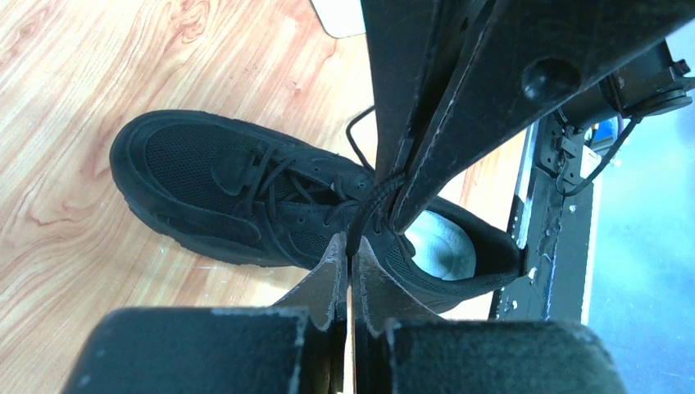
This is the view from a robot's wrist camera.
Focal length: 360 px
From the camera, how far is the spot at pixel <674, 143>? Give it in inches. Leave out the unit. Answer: 22.3
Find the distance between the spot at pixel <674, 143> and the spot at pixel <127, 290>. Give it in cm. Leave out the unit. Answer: 76.4
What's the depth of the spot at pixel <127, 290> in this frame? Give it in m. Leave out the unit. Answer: 0.238
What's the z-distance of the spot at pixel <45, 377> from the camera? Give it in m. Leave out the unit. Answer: 0.213
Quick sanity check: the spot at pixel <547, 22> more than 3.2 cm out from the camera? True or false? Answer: true
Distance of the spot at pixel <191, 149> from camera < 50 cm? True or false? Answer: true
